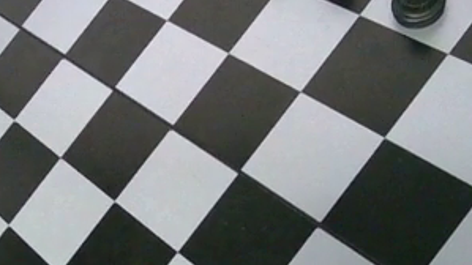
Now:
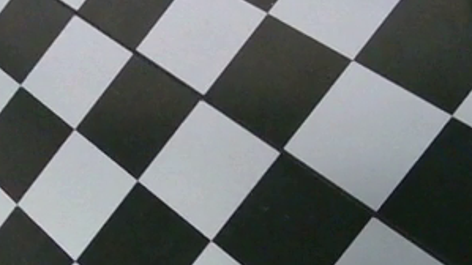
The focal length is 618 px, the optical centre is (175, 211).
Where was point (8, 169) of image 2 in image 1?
[1, 194]
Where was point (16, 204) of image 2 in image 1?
[8, 224]
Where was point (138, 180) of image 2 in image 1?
[115, 201]
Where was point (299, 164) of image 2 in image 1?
[254, 183]
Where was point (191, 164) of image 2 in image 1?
[161, 186]
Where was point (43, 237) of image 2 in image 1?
[31, 253]
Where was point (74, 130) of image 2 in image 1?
[61, 158]
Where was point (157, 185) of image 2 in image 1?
[131, 204]
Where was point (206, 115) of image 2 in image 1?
[174, 143]
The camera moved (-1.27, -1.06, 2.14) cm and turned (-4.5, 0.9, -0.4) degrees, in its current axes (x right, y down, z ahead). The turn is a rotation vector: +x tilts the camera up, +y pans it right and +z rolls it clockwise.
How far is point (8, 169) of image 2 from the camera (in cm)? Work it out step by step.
In image 1: (1, 194)
Lens distortion: small
Corrected for the turn = (1, 194) rotated by (4.5, -0.9, 0.4) degrees = (-10, 144)
Parallax in y = 144 - 169 = -25 px
Pixels from centre = 144 - 211 = -67 px
Depth = (focal length * move down - pixels from centre * move ahead) / parallax = (618 * (-1.06) - (-67) * 2.14) / (-25) = (-655.08 - (-143.38)) / (-25) = -511.7 / (-25) = 20.5 cm
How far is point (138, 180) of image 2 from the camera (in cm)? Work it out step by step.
In image 1: (115, 201)
Lens distortion: small
Corrected for the turn = (115, 201) rotated by (4.5, -0.9, 0.4) degrees = (105, 152)
Parallax in x = 105 - 138 = -33 px
Pixels from centre = 105 - 175 = -70 px
Depth = (focal length * move right - pixels from centre * move ahead) / parallax = (618 * (-1.27) - (-70) * 2.14) / (-33) = (-784.86 - (-149.8)) / (-33) = -635.06 / (-33) = 19.2 cm
